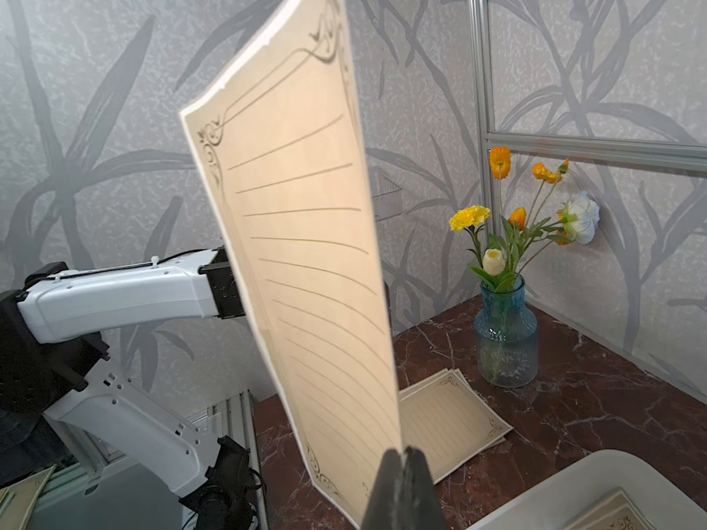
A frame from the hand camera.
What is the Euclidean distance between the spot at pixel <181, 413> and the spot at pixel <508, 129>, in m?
About 0.962 m, straight-line.
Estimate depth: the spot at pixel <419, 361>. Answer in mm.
It's 813 mm away.
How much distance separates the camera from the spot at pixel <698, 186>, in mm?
Close to 486 mm.
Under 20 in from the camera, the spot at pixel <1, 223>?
nope
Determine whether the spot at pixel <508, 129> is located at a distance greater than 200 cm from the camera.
nope
